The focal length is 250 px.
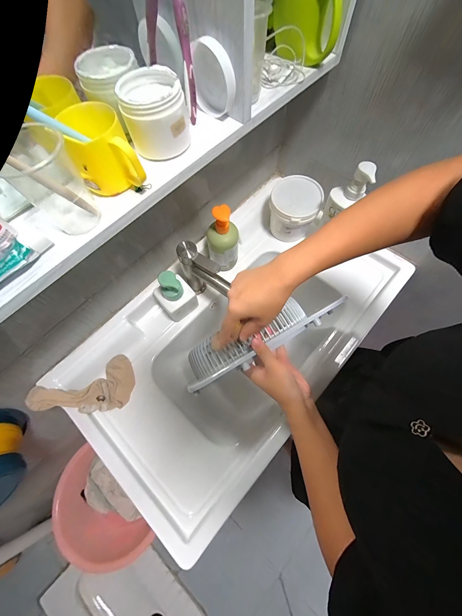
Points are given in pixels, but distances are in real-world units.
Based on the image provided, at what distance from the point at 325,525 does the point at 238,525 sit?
1.030m

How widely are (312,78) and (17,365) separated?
28.59 inches

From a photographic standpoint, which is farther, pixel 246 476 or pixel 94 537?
pixel 94 537

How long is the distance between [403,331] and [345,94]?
1.822 feet

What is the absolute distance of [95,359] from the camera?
56.4 cm

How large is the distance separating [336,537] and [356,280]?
1.755ft

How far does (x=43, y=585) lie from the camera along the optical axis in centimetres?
101.6

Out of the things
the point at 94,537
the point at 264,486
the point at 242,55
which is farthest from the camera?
the point at 264,486

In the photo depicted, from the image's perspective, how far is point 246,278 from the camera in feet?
1.072

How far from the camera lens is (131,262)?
0.598 metres

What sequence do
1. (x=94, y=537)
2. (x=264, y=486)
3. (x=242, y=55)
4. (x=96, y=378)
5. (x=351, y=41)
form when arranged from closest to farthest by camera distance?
(x=242, y=55) → (x=351, y=41) → (x=96, y=378) → (x=94, y=537) → (x=264, y=486)

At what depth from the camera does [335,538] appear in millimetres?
277

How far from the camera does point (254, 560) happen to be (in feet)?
3.327

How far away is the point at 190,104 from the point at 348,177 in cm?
41.8

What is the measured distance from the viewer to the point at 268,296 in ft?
0.990

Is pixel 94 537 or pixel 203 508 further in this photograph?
pixel 94 537

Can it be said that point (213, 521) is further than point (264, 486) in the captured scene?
No

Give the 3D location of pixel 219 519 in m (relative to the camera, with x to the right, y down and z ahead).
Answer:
(-0.021, 0.403, 0.473)

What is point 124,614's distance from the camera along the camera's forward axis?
1030 millimetres

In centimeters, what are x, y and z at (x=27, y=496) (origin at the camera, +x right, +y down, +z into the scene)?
(-90.0, 83.1, 109.6)

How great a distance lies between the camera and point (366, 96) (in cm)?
45.1

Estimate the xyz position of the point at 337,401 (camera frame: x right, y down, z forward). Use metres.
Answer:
(0.183, 0.161, 0.427)

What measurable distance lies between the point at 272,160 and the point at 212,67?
39.4cm
